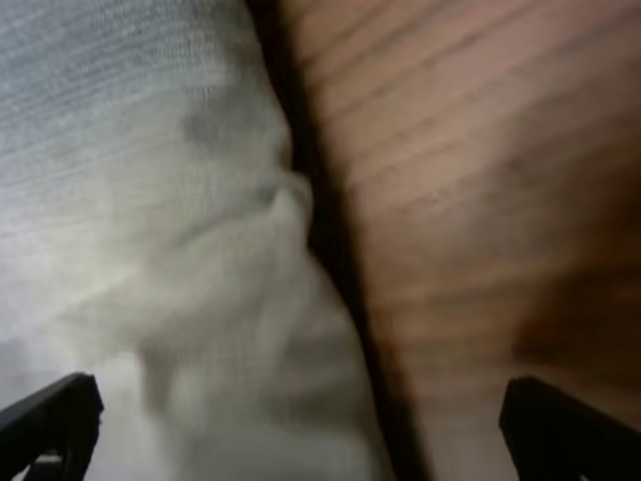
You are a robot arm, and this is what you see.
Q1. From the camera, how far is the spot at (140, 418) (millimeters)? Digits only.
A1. 109

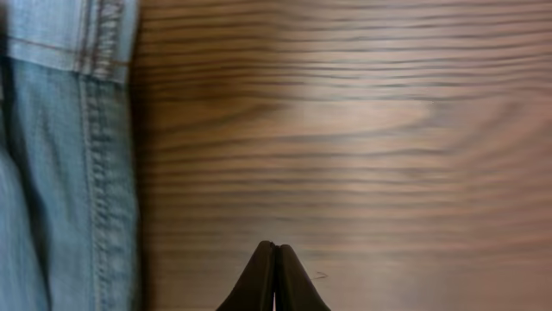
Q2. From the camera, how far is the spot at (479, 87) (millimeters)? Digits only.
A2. 138

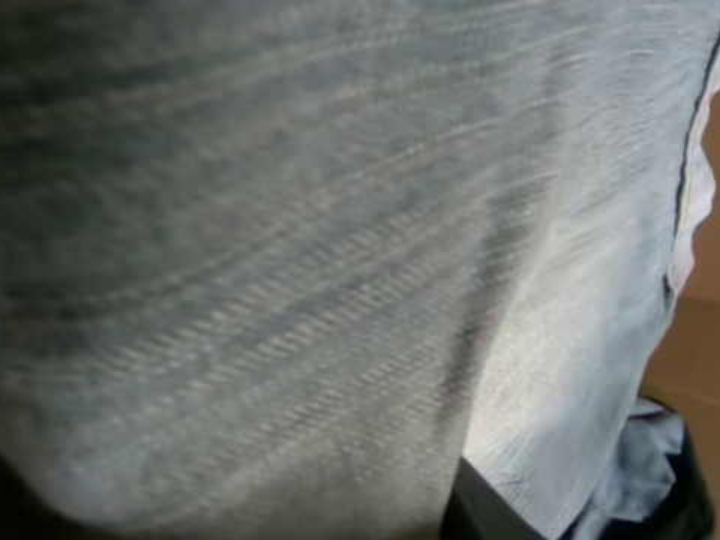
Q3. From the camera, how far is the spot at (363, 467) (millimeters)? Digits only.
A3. 79

